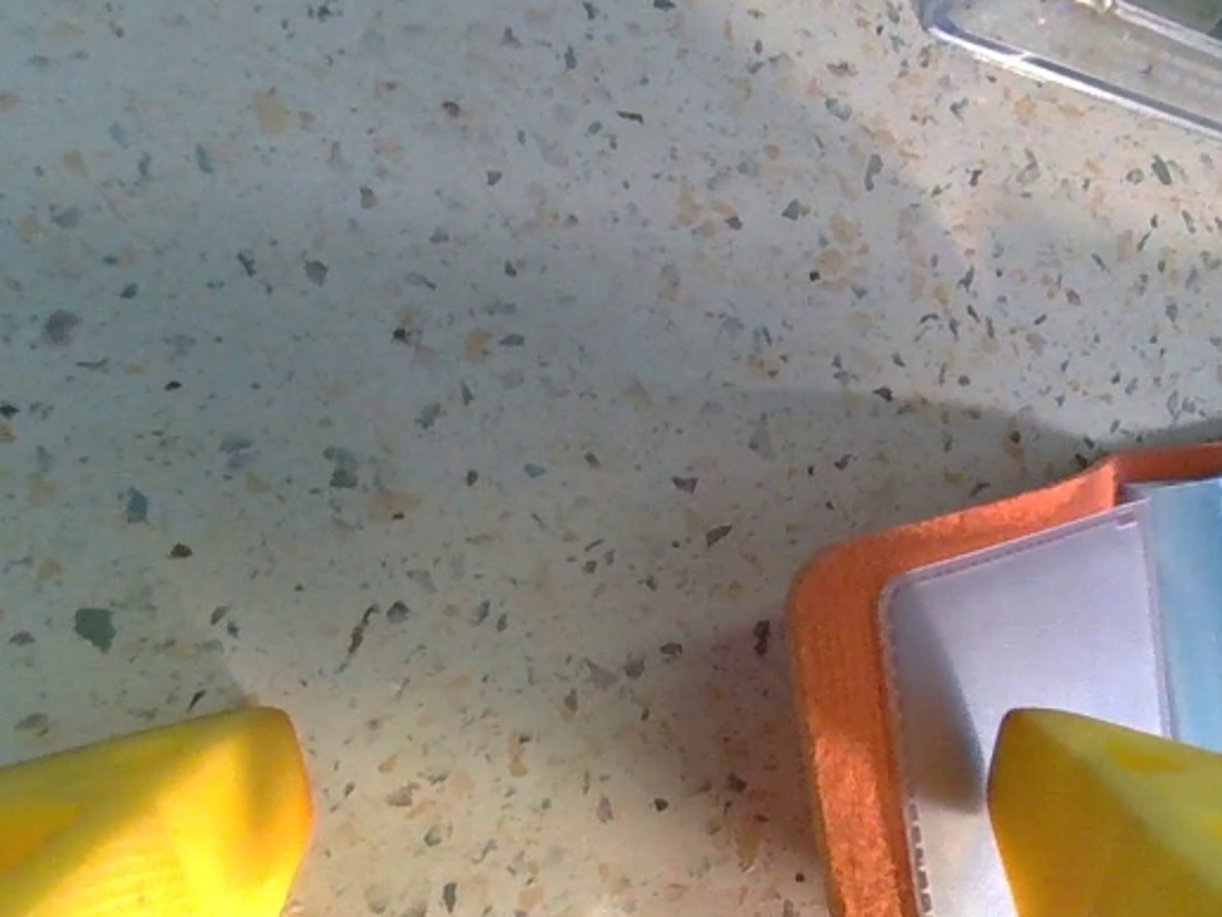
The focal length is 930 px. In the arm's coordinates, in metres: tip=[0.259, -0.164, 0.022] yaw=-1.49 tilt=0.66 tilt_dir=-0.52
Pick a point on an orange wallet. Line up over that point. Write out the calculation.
Orange wallet: pixel (832, 598)
Spot straight below the gripper: (590, 722)
Offset right in the image ~ 0.022 m
Offset up in the image ~ 0.015 m
Image right, in the arm's axes = (cos(yaw), sin(yaw)) = (cos(-1.49), sin(-1.49)) = (0.081, -0.997)
Image up, in the arm's axes = (-sin(yaw), cos(yaw)) = (0.997, 0.081)
Move = offset right * image right + offset up * image up = 0.022 * (0.081, -0.997) + 0.015 * (0.997, 0.081) = (0.017, -0.021) m
New position = tip + move = (0.259, -0.164) + (0.017, -0.021) = (0.276, -0.185) m
Length of the move = sqrt(0.017**2 + (-0.021)**2) = 0.027 m
Lined up to begin with (within 0.02 m)? 0.027 >= 0.02, so no
